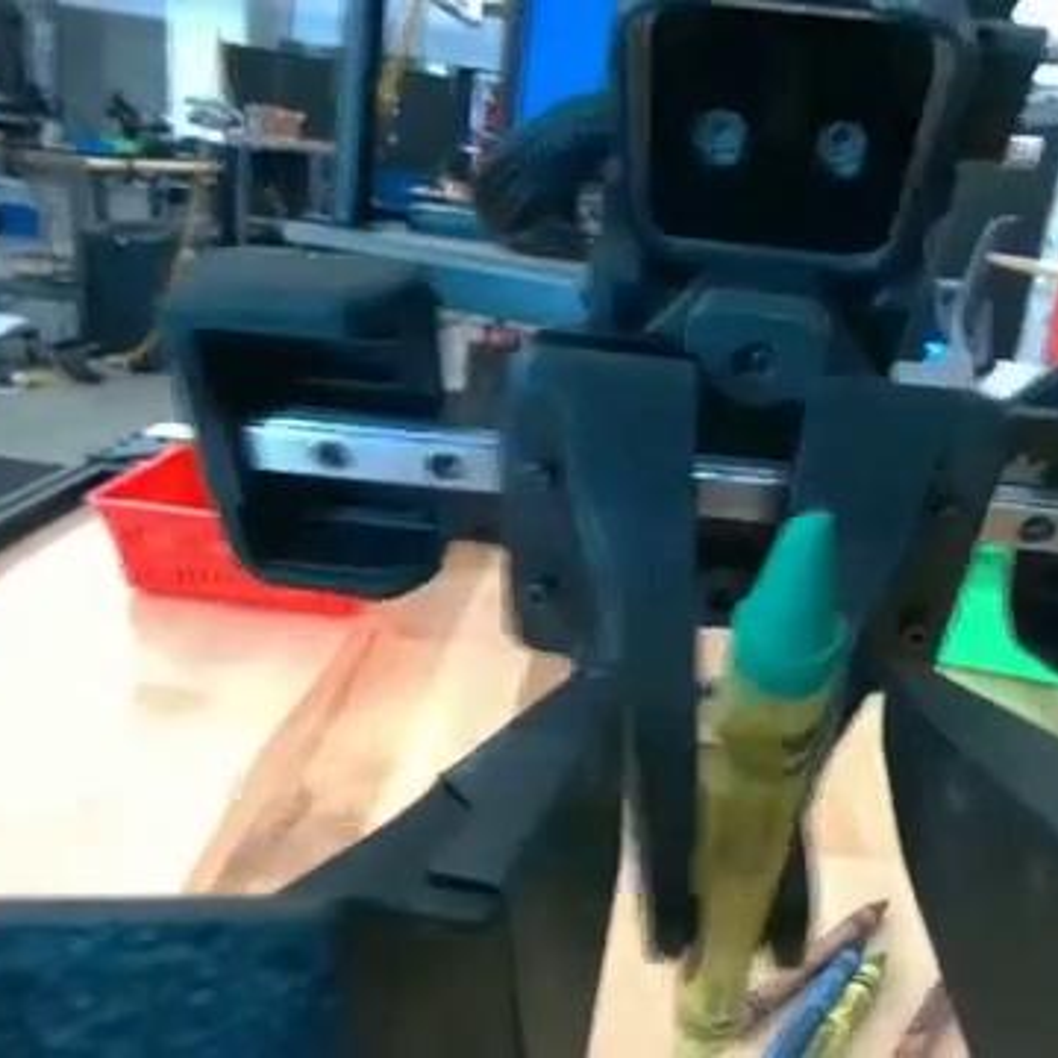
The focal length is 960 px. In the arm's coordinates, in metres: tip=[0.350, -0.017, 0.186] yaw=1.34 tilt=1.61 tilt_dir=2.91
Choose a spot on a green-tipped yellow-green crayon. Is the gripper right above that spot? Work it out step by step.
Green-tipped yellow-green crayon: at (765, 709)
Where the gripper would land: (760, 703)
Offset right in the picture: about 0.000 m
Offset up in the picture: about -0.002 m
Picture right, in the arm's axes = (cos(yaw), sin(yaw)) = (cos(1.34), sin(1.34)) = (0.229, 0.973)
Picture up, in the arm's axes = (-sin(yaw), cos(yaw)) = (-0.973, 0.229)
Move = offset right * picture right + offset up * picture up = 0.000 * (0.229, 0.973) + (-0.002) * (-0.973, 0.229) = (0.002, 0.000) m
Target = tip + move = (0.350, -0.017) + (0.002, 0.000) = (0.352, -0.017) m
Length of the move = sqrt(0.002^2 + 0.000^2) = 0.002 m
Lined up (within 0.02 m)? 0.002 < 0.02, so yes
